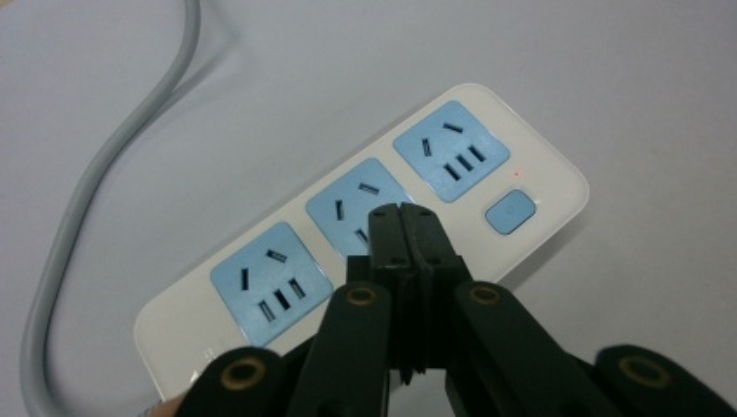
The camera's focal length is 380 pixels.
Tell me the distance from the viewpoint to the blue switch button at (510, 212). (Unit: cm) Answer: approximately 13.8 centimetres
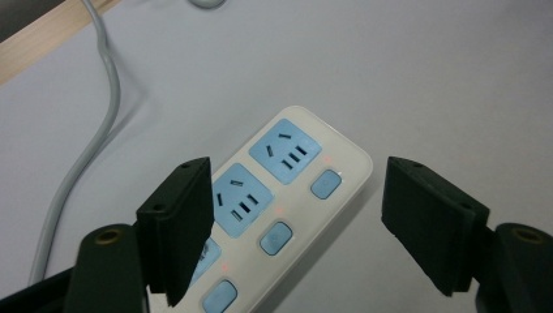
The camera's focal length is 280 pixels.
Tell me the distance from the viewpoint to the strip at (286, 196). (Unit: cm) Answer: approximately 16.5 centimetres
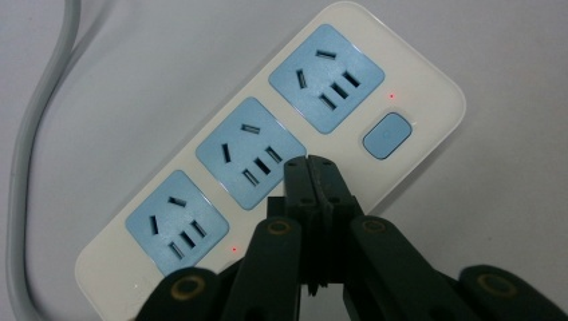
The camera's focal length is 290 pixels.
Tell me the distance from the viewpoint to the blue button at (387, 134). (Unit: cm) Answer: approximately 11.0 centimetres
